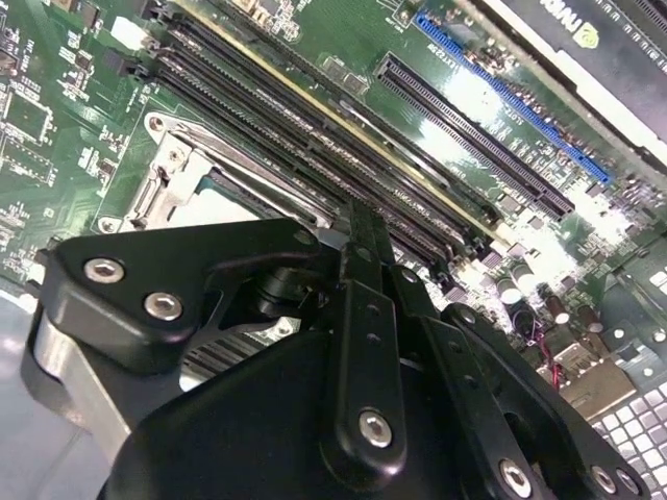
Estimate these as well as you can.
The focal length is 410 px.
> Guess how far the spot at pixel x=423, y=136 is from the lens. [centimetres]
Its depth is about 15.5cm.
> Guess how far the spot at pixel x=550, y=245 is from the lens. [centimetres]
Its depth is about 17.4cm.
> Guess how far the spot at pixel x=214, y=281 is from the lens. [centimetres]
Its depth is about 8.8cm.
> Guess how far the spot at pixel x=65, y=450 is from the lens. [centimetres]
Its depth is about 17.2cm.
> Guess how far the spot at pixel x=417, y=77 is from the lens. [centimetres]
Its depth is about 14.1cm.
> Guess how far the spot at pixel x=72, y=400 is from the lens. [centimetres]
Its depth is about 7.4cm.
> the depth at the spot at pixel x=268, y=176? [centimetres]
16.7cm.
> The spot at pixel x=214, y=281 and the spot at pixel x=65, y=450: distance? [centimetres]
14.5cm
